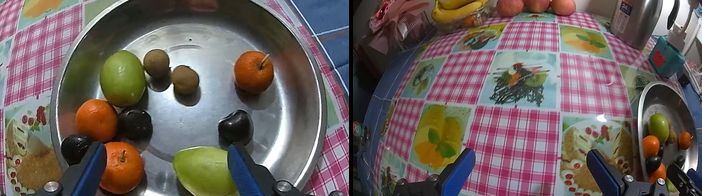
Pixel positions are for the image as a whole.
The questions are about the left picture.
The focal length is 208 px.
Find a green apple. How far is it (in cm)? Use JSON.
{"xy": [123, 79], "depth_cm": 15.5}
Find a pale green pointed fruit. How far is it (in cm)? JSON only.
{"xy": [206, 173], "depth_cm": 12.3}
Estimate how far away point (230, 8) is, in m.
0.190
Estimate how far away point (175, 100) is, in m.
0.180
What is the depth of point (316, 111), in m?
0.132
